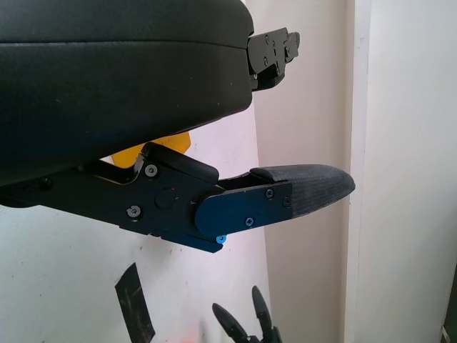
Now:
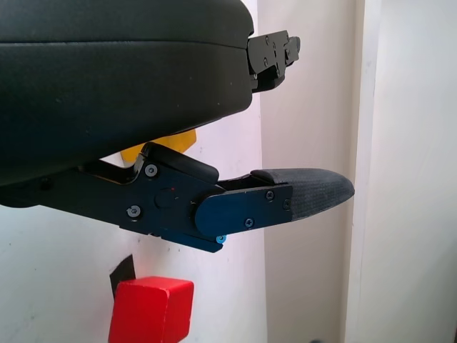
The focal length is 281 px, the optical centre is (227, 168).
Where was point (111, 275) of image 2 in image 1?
[116, 286]
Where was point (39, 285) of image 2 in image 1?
[46, 310]
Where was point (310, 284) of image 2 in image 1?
[312, 261]
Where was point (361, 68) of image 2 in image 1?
[354, 46]
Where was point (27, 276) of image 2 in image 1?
[33, 304]
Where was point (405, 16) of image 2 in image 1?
out of view
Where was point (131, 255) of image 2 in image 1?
[134, 263]
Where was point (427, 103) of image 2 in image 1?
[422, 77]
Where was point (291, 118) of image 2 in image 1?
[285, 101]
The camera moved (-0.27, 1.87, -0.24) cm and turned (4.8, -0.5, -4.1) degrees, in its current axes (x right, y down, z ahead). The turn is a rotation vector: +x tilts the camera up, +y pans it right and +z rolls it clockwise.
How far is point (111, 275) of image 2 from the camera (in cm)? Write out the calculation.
In image 1: (116, 286)
Lens distortion: small
Without the rotation = (116, 286) rotated by (-4.8, 0.5, 4.1) degrees = (105, 306)
Shift in y = 306 − 275 = 31 px
Pixels from centre = 306 − 168 = 138 px
Depth = (focal length × move down − pixels from centre × move ahead) ÷ shift = (281 × 1.87 − 138 × (-0.24)) ÷ 31 = (525.47 − (-33.12)) ÷ 31 = 558.59 ÷ 31 = 18.0 cm
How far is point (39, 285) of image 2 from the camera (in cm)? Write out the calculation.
In image 1: (46, 310)
Lens distortion: small
Without the rotation = (46, 310) rotated by (-4.8, 0.5, 4.1) degrees = (30, 326)
Shift in y = 326 − 285 = 41 px
Pixels from centre = 326 − 168 = 158 px
Depth = (focal length × move down − pixels from centre × move ahead) ÷ shift = (281 × 1.87 − 158 × (-0.24)) ÷ 41 = (525.47 − (-37.92)) ÷ 41 = 563.39 ÷ 41 = 13.7 cm
